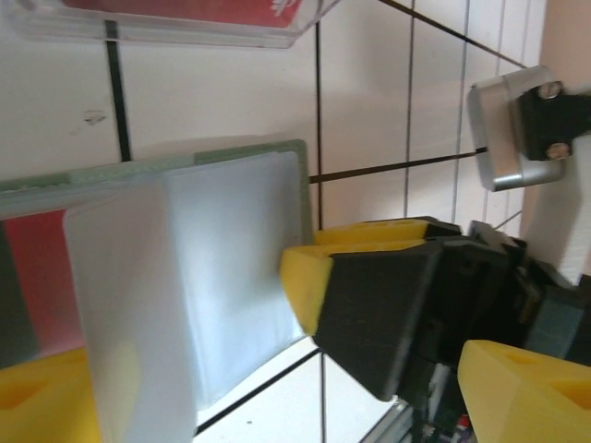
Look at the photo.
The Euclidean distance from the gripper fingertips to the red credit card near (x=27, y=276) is 7.7 centimeters.
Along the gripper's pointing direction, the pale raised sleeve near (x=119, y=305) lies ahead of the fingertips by 0.6 centimeters.
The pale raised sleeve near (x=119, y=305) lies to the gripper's left.
